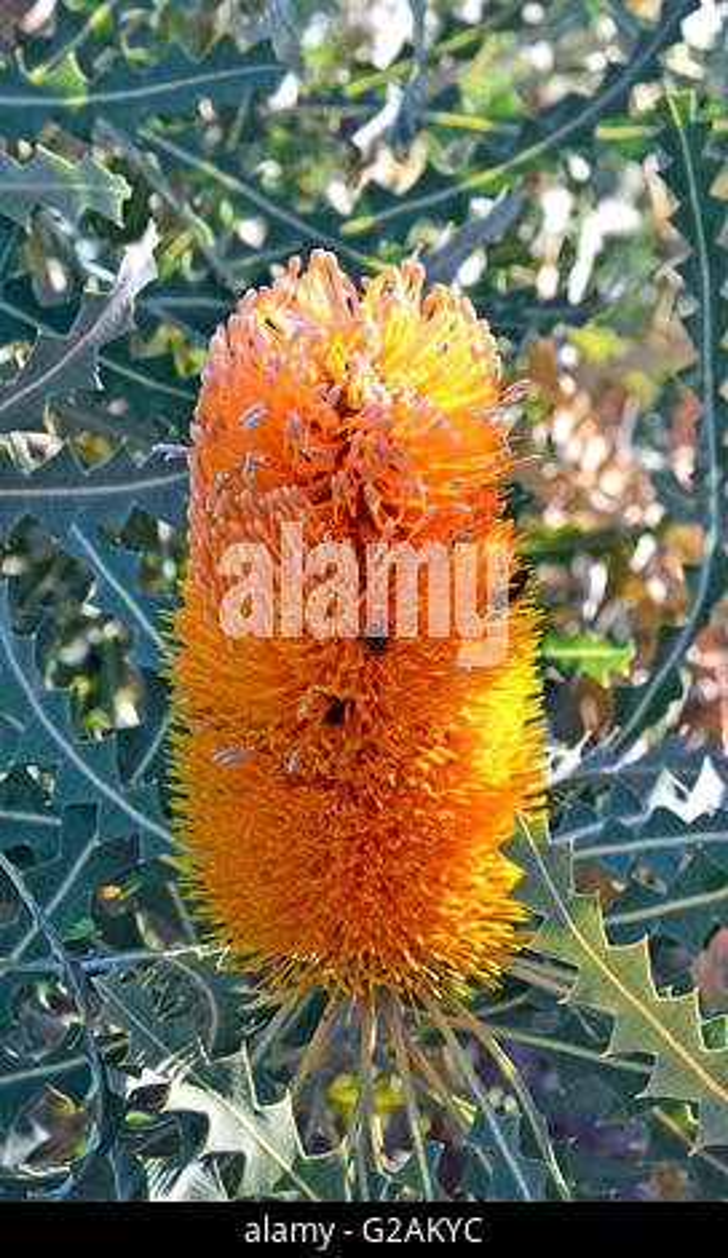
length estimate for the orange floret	0.15 m
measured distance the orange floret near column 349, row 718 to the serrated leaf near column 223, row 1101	0.08 m
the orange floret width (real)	0.07 m
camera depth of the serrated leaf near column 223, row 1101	0.44 m
